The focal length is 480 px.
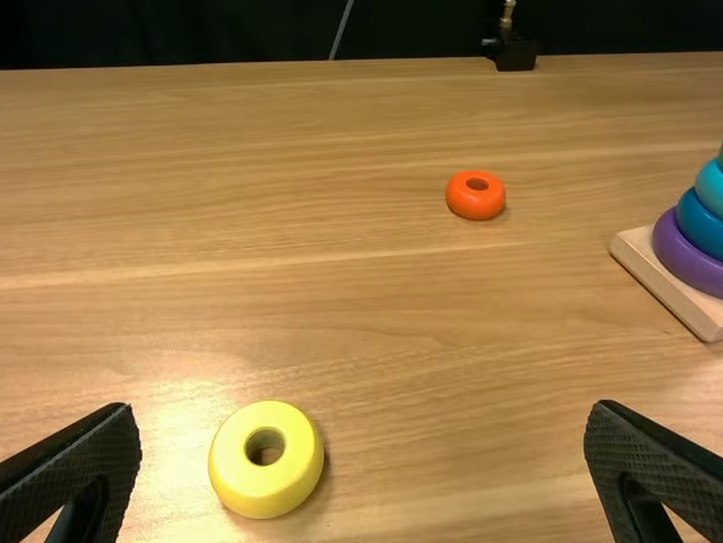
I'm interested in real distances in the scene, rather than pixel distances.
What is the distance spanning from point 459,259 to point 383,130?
18.2 cm

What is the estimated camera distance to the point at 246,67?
21.44 inches

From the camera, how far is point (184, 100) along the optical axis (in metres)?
0.48

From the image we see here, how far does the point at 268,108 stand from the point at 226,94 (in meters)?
0.06

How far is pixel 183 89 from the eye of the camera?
0.49m

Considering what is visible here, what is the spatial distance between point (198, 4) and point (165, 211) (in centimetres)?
42.5

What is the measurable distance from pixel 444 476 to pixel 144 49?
681 mm

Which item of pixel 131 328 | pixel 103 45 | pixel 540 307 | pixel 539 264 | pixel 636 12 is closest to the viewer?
pixel 131 328

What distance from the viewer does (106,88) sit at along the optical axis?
495 millimetres

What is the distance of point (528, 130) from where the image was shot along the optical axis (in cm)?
45.2

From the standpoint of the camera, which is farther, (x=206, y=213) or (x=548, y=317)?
(x=206, y=213)

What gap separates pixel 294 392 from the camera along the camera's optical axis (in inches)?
9.40

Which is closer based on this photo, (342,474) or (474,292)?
(342,474)

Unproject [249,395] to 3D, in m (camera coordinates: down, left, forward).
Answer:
(0.062, 0.056, 0.237)

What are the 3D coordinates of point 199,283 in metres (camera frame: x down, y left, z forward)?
(0.007, 0.100, 0.292)

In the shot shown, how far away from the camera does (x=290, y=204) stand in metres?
0.35

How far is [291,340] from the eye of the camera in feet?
0.86

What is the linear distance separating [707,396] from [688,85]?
45.9 centimetres

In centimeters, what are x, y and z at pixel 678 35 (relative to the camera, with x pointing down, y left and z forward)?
(-37.2, -50.1, 74.2)

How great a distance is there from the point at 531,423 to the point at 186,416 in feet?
0.55

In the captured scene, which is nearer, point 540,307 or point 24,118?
point 540,307

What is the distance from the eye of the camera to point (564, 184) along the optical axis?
386mm

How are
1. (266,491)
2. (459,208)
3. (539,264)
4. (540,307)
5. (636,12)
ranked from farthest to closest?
(636,12)
(459,208)
(539,264)
(540,307)
(266,491)
